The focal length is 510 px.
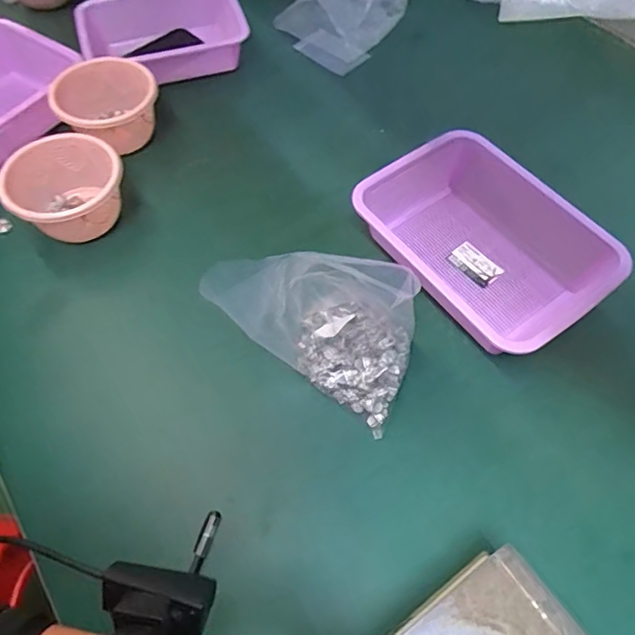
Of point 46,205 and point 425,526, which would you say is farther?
point 46,205

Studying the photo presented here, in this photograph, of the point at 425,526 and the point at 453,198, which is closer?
the point at 425,526

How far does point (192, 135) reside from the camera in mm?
762

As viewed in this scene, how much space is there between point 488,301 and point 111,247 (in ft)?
1.652

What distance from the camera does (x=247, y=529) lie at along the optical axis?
52.7cm

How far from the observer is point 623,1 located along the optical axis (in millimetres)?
216

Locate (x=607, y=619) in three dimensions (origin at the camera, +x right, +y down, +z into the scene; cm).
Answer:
(27.9, 29.0, 49.2)

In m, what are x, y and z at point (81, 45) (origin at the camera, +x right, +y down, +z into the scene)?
(-0.414, -0.479, 0.899)

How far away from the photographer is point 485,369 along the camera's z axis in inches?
24.59

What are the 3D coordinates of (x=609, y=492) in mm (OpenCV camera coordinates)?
(314, 189, 550)

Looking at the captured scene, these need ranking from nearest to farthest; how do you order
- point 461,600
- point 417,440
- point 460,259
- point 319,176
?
point 461,600 → point 417,440 → point 460,259 → point 319,176

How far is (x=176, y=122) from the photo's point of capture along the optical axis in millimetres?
767

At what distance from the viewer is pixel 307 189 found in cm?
74.9

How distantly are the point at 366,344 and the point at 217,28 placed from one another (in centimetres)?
68.4

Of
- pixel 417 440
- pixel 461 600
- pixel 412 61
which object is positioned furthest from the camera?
pixel 412 61

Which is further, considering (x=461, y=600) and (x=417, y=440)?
(x=417, y=440)

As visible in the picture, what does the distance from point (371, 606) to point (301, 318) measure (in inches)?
12.12

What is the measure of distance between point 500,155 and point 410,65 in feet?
1.018

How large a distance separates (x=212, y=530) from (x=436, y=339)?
33.6 cm

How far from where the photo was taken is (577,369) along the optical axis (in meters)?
0.619

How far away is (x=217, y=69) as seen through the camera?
2.797 feet

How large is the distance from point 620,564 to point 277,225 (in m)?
0.570

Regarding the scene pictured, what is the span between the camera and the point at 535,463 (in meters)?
0.569
